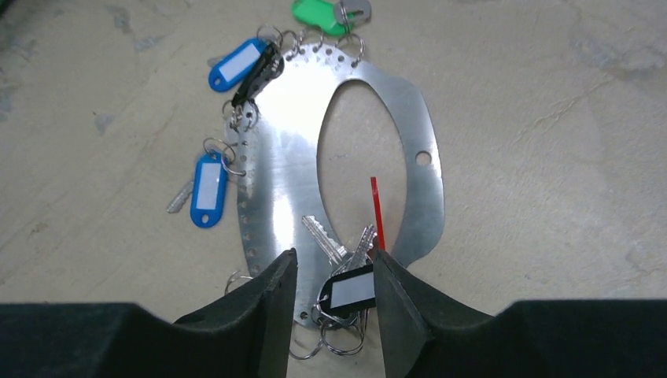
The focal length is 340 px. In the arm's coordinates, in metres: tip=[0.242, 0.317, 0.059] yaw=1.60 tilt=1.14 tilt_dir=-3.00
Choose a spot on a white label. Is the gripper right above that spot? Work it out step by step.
White label: pixel (244, 59)
Where the gripper would land: (354, 264)
Gap right in the image ≈ -0.073 m
Gap up in the image ≈ 0.140 m
Image right, in the arm's axes = (cos(yaw), sin(yaw)) = (cos(1.60), sin(1.60)) = (-0.029, 1.000)
Image up, in the arm's axes = (-sin(yaw), cos(yaw)) = (-1.000, -0.029)
Move = gap right · image right + gap up · image up = -0.073 · (-0.029, 1.000) + 0.140 · (-1.000, -0.029) = (-0.138, -0.077) m
New position = tip + move = (0.242, 0.317) + (-0.138, -0.077) = (0.104, 0.240) m
Length of the move = √((-0.138)² + (-0.077)²) = 0.158 m
Lined up (within 0.02 m)? 0.158 ≥ 0.02, so no
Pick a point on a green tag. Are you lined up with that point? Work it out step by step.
Green tag: pixel (311, 17)
Where the gripper would land: (354, 264)
Gap right in the image ≈ -0.024 m
Gap up in the image ≈ 0.166 m
Image right, in the arm's axes = (cos(yaw), sin(yaw)) = (cos(1.60), sin(1.60)) = (-0.029, 1.000)
Image up, in the arm's axes = (-sin(yaw), cos(yaw)) = (-1.000, -0.029)
Move = gap right · image right + gap up · image up = -0.024 · (-0.029, 1.000) + 0.166 · (-1.000, -0.029) = (-0.165, -0.029) m
New position = tip + move = (0.242, 0.317) + (-0.165, -0.029) = (0.077, 0.288) m
Length of the move = √((-0.165)² + (-0.029)²) = 0.168 m
Lined up (within 0.02 m)? 0.168 ≥ 0.02, so no
